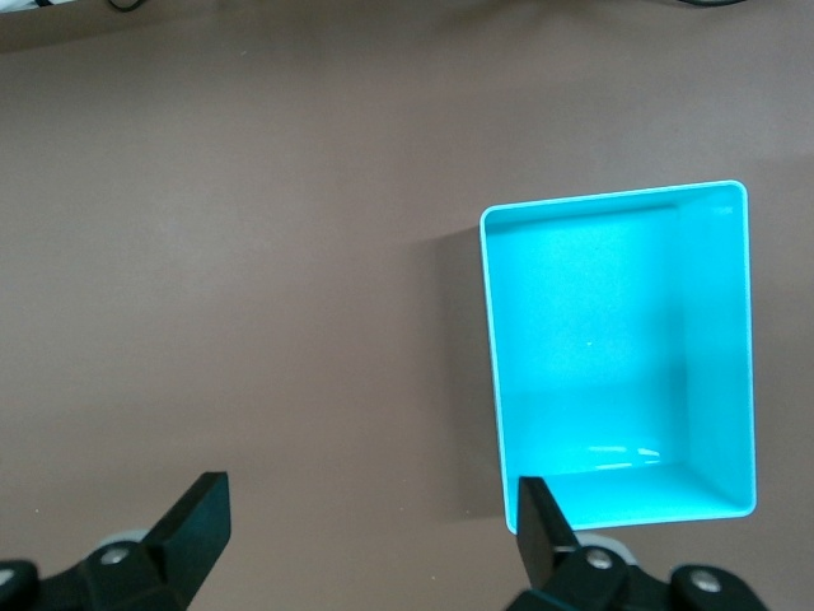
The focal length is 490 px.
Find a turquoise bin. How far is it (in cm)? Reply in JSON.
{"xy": [620, 331], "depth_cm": 56.1}
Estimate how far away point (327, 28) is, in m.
0.539
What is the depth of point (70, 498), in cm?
60.6
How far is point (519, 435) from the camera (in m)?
0.578
